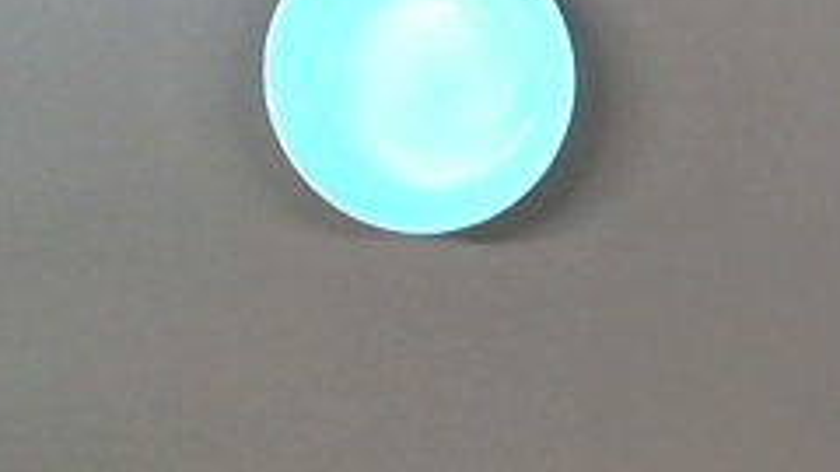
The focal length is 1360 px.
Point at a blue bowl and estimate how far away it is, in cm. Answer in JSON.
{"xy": [418, 78], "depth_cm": 55.7}
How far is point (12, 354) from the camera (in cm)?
58.8
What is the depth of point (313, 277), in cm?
57.8
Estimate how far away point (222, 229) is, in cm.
57.6
